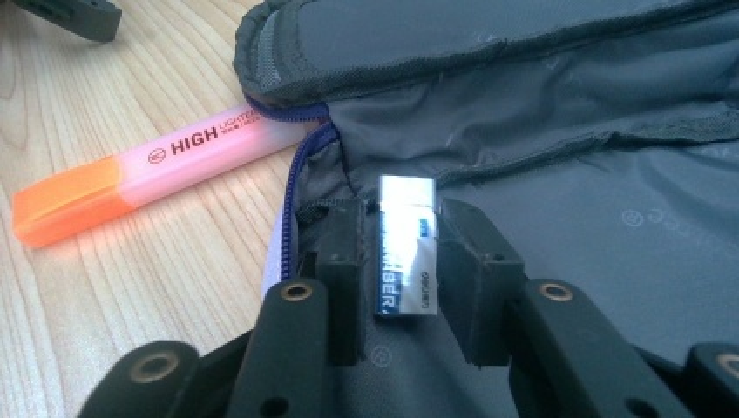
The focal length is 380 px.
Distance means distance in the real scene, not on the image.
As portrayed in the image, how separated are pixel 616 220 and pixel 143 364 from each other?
0.453 ft

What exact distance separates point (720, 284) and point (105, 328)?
0.651ft

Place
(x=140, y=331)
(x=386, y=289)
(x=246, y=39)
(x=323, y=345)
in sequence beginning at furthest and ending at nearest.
(x=246, y=39) > (x=140, y=331) > (x=386, y=289) > (x=323, y=345)

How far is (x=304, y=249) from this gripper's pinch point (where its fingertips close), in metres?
0.034

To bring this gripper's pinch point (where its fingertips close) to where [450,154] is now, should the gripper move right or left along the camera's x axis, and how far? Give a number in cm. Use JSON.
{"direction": "right", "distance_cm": 2.2}

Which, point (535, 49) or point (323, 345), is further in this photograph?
point (535, 49)

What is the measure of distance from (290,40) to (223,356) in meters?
0.134

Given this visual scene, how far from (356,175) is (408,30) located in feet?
0.201

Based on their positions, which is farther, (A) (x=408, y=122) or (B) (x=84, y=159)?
(B) (x=84, y=159)

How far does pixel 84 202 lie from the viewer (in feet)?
0.464

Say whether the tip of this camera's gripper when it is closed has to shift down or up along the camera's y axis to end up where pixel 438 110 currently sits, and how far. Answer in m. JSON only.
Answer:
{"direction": "up", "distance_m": 0.043}

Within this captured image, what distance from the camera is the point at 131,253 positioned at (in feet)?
0.470

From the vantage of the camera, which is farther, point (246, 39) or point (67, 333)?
point (246, 39)

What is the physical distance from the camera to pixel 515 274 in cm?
7.1

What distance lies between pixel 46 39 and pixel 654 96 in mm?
304

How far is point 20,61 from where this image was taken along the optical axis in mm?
204

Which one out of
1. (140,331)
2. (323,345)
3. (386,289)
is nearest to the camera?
(323,345)

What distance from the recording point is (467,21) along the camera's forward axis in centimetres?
14.7

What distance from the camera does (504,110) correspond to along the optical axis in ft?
0.468

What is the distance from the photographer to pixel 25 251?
0.147m

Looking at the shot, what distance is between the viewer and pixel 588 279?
0.118 m

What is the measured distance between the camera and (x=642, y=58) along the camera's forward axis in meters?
0.138

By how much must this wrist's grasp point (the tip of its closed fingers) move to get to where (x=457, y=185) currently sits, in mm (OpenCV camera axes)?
(24, -15, 26)

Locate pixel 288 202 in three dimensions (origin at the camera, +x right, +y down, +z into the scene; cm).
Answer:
(-2.3, -0.2, 10.7)

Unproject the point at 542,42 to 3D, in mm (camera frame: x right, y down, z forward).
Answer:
(61, -58, 133)

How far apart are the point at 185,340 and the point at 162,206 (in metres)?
0.056

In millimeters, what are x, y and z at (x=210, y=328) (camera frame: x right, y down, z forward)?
(-54, 41, 127)
